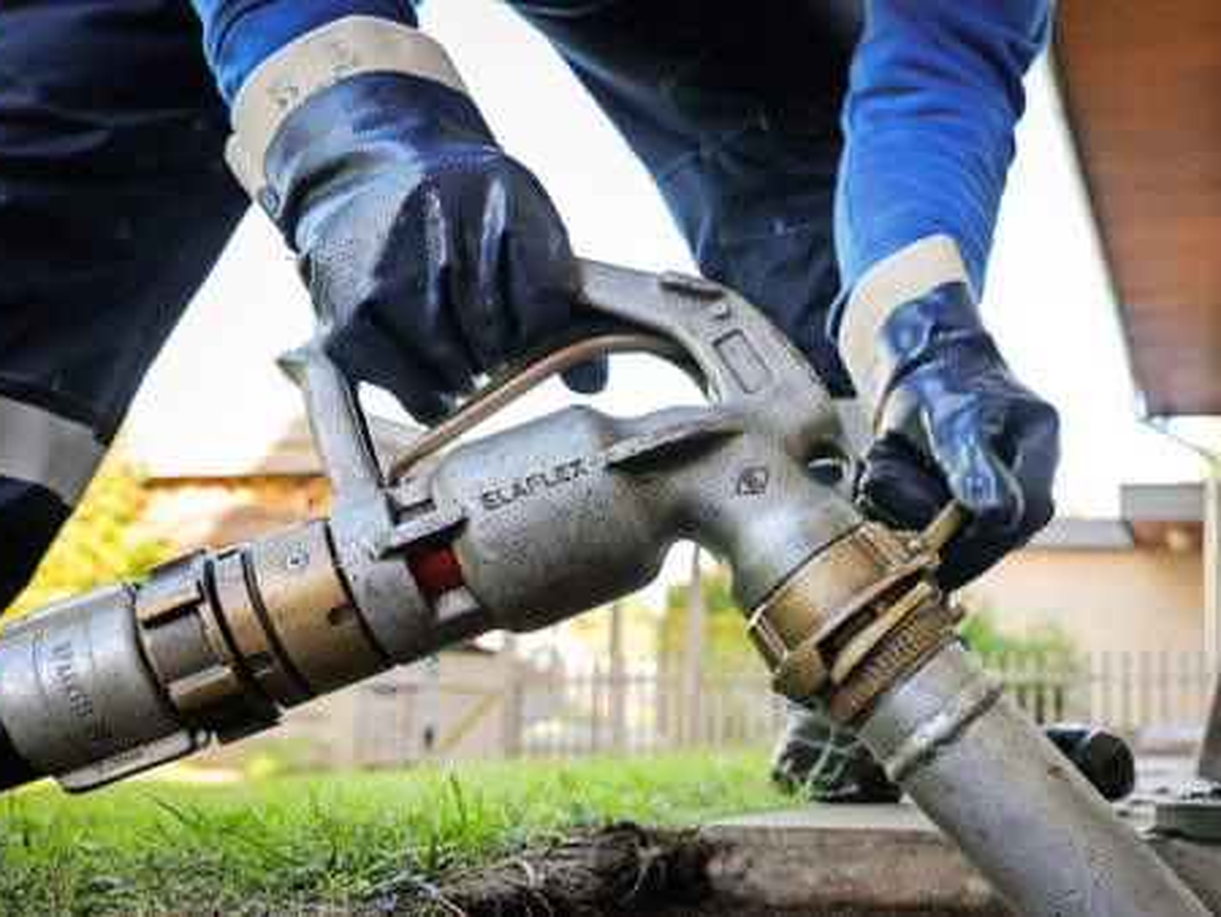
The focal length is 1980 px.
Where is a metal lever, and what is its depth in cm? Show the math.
Pixel: (527, 381)
Edge pixels: (392, 462), (652, 332)
Span in pixels = sqrt((652 - 392)^2 + (462 - 332)^2) = 291 px
True span ≈ 13.7 cm
Distance from the camera = focal length * true span / span in pixels = 1980 * 13.7 / 291 = 93.2 cm
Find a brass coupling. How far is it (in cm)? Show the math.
Pixel: (253, 630)
Edge pixels: (145, 652), (356, 611)
Span in pixels = sqrt((356 - 145)^2 + (652 - 611)^2) = 215 px
True span ≈ 9.7 cm
Distance from the camera = focal length * true span / span in pixels = 1980 * 9.7 / 215 = 89.3 cm
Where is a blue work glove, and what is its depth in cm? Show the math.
Pixel: (402, 212)
Edge pixels: (294, 44), (576, 386)
Span in pixels = sqrt((576 - 294)^2 + (386 - 44)^2) = 443 px
True span ≈ 20.5 cm
Distance from the camera = focal length * true span / span in pixels = 1980 * 20.5 / 443 = 91.6 cm
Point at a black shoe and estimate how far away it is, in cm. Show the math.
Pixel: (826, 763)
Edge pixels: (777, 736), (896, 798)
Span in pixels = sqrt((896 - 777)^2 + (798 - 736)^2) = 134 px
True span ≈ 9.6 cm
Distance from the camera = focal length * true span / span in pixels = 1980 * 9.6 / 134 = 141.9 cm
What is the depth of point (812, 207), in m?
1.470
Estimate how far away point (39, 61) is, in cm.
125.7
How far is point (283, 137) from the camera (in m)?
0.954
